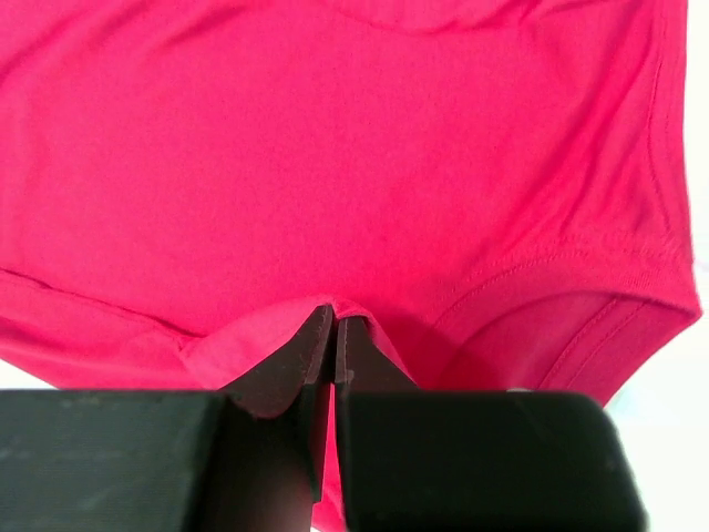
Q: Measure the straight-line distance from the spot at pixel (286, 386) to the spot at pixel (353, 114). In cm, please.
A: About 17.9 cm.
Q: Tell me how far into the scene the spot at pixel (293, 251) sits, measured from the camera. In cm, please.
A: Close to 25.3 cm.
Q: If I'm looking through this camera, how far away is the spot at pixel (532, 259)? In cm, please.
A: I'd estimate 20.3 cm.
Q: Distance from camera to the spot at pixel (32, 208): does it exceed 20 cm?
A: yes
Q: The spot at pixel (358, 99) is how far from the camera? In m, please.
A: Somewhere near 0.226 m.
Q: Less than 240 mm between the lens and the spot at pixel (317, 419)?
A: yes
